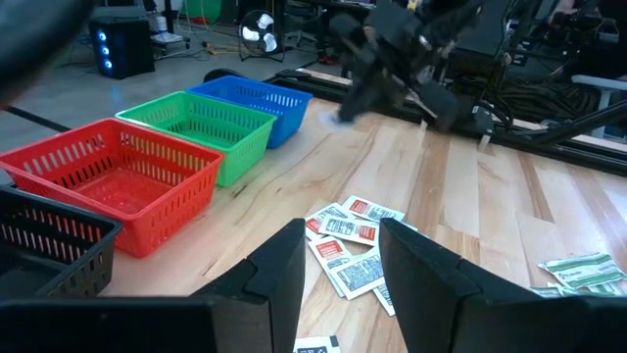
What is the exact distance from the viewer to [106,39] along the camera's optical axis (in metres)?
2.944

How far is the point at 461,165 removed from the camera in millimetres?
472

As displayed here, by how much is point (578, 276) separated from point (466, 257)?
10.4cm

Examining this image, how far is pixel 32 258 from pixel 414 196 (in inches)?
14.64

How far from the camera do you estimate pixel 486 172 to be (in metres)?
0.463

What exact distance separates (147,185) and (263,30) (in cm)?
379.2

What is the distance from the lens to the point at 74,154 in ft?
1.018

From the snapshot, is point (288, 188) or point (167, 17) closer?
point (288, 188)

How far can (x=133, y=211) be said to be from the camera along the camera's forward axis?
30.4 centimetres

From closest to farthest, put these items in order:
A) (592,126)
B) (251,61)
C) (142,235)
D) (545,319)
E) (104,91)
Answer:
(545,319), (142,235), (592,126), (104,91), (251,61)

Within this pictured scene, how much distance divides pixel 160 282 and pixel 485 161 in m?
0.470

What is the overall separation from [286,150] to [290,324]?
378 millimetres

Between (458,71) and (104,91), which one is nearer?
(458,71)

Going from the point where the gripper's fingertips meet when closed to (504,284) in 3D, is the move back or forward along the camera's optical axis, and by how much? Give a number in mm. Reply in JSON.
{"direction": "back", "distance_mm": 47}

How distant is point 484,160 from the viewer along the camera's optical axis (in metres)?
0.495

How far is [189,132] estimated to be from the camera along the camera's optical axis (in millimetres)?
445

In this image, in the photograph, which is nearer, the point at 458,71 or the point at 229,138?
the point at 229,138

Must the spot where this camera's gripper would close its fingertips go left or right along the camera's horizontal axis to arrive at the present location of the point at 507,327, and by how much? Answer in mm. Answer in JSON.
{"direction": "right", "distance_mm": 18}

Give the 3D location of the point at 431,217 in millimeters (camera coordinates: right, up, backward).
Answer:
(130, -42, -355)

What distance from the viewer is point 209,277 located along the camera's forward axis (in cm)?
25.3

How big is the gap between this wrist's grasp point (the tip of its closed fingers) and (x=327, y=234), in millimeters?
201

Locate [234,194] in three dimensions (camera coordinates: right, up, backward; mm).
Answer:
(-88, -17, -347)

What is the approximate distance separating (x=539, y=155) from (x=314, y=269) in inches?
18.89

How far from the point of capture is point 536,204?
40.3 centimetres

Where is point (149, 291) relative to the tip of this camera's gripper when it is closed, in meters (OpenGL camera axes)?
(-0.134, -0.065, -0.125)

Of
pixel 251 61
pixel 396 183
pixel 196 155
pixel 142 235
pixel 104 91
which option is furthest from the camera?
pixel 251 61

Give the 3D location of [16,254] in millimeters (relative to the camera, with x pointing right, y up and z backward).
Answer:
(-237, -59, -248)
